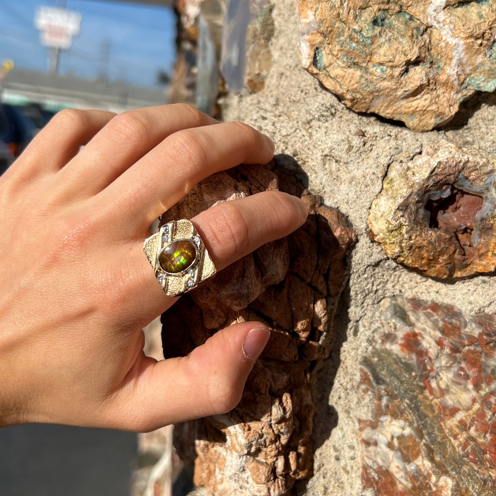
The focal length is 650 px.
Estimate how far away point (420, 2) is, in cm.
22.3
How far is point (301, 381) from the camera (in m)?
0.24
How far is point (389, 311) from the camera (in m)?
0.25
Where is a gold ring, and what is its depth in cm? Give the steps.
Pixel: (178, 257)
Edges: (165, 223), (191, 289)
Size in pixels = √((191 - 165)² + (289 - 223)²) = 71 px
Real size ≈ 2.2 cm
Distance from the camera = focal length · real size / size in pixels = 650 · 2.2 / 71 = 20.1 cm
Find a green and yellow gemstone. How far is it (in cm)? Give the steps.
Pixel: (177, 256)
Edges: (161, 267), (194, 245)
Size in pixels = √((194 - 161)² + (267 - 245)²) = 40 px
Real size ≈ 1.2 cm
Distance from the camera = focal length · real size / size in pixels = 650 · 1.2 / 40 = 19.5 cm
